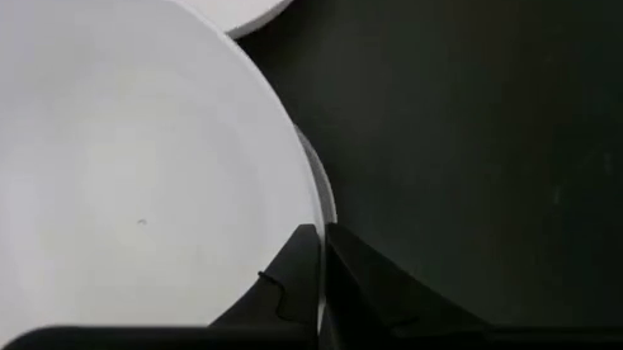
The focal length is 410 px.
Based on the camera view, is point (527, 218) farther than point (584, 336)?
Yes

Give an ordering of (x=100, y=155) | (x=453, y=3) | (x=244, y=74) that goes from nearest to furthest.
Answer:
1. (x=244, y=74)
2. (x=100, y=155)
3. (x=453, y=3)

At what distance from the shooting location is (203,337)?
0.111 feet

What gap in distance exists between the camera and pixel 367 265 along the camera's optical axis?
79mm

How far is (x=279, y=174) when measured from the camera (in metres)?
0.13

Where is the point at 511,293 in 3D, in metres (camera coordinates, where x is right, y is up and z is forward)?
(0.128, -0.076, 0.272)

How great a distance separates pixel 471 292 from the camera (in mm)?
271

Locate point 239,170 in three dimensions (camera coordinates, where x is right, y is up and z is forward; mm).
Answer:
(-25, 2, 140)

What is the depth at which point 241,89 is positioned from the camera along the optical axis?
11.9cm

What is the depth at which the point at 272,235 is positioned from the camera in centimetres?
13.7

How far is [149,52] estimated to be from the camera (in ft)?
0.42

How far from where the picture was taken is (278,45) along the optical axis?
0.26 meters

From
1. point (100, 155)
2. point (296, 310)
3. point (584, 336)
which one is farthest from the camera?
point (100, 155)

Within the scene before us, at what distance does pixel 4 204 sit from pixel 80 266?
0.04 m

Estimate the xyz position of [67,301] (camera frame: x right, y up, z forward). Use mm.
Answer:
(-94, -49, 151)

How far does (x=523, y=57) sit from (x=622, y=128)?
0.08m

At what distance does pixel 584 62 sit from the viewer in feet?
0.87

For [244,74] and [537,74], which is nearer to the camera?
[244,74]

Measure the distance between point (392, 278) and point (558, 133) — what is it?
0.24m

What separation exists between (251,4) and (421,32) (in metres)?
0.12

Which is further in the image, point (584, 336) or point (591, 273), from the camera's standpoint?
point (591, 273)

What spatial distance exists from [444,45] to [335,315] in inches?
8.67
